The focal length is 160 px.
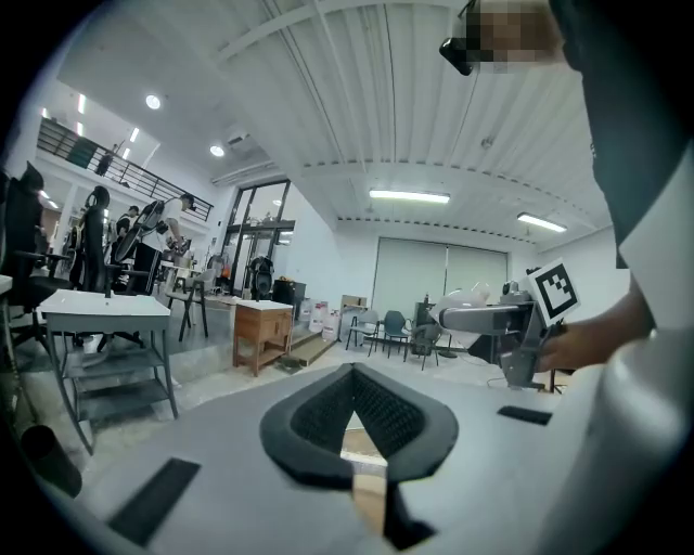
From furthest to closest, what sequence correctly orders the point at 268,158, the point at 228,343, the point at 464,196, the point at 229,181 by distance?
the point at 229,181
the point at 268,158
the point at 464,196
the point at 228,343

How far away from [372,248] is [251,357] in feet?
10.68

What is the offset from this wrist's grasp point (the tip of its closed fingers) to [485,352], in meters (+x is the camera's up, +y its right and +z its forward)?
(-0.057, 0.194, 0.078)

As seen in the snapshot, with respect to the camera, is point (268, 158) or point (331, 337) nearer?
point (331, 337)

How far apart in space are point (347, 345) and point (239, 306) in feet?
6.46

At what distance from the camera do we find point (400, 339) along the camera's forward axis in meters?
3.28

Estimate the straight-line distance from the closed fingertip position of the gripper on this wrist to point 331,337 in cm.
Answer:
309.4

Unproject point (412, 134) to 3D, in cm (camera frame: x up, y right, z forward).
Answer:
(161.9, 71.8, 142.4)

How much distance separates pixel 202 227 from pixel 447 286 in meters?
8.66

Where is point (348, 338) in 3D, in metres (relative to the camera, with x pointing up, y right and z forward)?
(-1.112, -0.004, 2.886)

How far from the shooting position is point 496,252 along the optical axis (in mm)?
3317

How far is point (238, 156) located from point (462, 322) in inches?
305.96

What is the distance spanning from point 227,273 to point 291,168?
4608mm

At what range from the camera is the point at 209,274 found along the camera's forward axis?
1563 mm

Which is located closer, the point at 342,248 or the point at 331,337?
the point at 331,337

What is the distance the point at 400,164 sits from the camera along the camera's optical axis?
1.90 metres

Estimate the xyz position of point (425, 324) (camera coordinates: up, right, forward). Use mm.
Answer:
(-841, 1382, 2733)

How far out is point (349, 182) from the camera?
2495 millimetres

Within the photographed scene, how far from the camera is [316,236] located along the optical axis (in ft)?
13.76

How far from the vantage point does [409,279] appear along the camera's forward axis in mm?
3750

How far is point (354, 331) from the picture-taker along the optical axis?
121.90 inches

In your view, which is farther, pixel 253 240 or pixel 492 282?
pixel 253 240

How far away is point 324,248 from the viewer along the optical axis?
4109 millimetres

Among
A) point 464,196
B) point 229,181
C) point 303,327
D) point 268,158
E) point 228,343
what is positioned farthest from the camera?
point 229,181

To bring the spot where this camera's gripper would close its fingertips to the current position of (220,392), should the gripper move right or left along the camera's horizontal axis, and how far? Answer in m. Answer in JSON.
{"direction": "left", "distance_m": 1.109}

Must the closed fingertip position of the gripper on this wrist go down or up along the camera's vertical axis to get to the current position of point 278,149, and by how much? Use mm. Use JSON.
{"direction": "up", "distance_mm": 1668}

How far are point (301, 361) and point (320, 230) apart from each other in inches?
128.50
